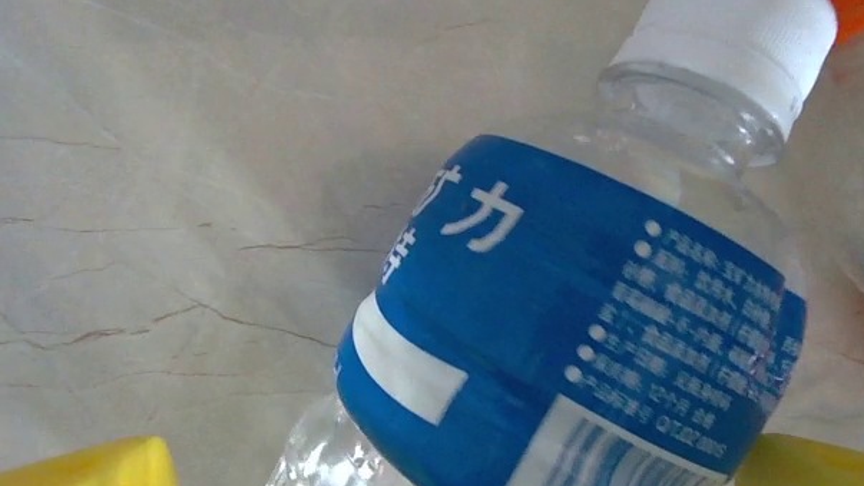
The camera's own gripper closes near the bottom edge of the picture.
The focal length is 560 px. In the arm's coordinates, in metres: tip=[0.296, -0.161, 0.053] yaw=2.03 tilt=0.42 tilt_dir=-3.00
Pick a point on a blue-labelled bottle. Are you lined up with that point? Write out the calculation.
Blue-labelled bottle: pixel (573, 339)
Where the gripper would land: (455, 465)
Offset right in the image ≈ 0.012 m
Offset up in the image ≈ 0.025 m
Image right, in the arm's axes = (cos(yaw), sin(yaw)) = (cos(2.03), sin(2.03)) = (-0.443, 0.896)
Image up, in the arm's axes = (-sin(yaw), cos(yaw)) = (-0.896, -0.443)
Move = offset right · image right + offset up · image up = 0.012 · (-0.443, 0.896) + 0.025 · (-0.896, -0.443) = (-0.028, 0.000) m
Goal = tip + move = (0.296, -0.161) + (-0.028, 0.000) = (0.268, -0.161) m
Distance to move = √((-0.028)² + 0.000²) = 0.028 m
Lined up (within 0.02 m)? 0.028 ≥ 0.02, so no
